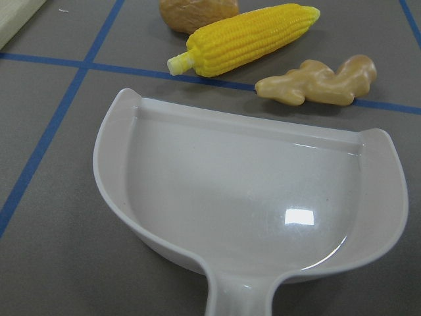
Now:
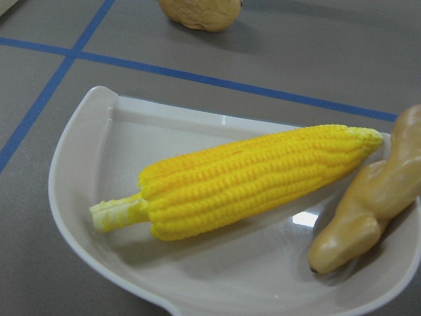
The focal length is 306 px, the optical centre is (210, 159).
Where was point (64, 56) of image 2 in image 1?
[77, 68]
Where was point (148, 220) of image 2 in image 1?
moved
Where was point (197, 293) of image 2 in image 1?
[218, 261]
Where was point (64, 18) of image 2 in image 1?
[73, 33]
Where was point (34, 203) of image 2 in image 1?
[68, 196]
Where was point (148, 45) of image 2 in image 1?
[152, 54]
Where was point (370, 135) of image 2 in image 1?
moved
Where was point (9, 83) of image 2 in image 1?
[31, 95]
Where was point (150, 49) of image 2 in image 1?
[154, 58]
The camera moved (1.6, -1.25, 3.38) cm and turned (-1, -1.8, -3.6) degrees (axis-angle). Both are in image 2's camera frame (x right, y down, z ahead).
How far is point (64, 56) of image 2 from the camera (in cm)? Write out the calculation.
Same point in image 1: (77, 68)
Lens distortion: small
Corrected for the turn = (77, 68) rotated by (1, 1.8, 3.6) degrees = (94, 56)
Disparity in x = 94 - 64 = 30 px
Pixels from centre = 94 - 210 = -116 px
Depth = (focal length · move right - pixels from centre · move ahead) / disparity = (306 · 1.6 - (-116) · 3.38) / 30 = (489.6 - (-392.08)) / 30 = 881.68 / 30 = 29.4 cm
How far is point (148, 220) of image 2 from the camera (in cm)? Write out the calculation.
Same point in image 1: it moved, so can't triangulate
Estimated depth ≈ 18.2 cm
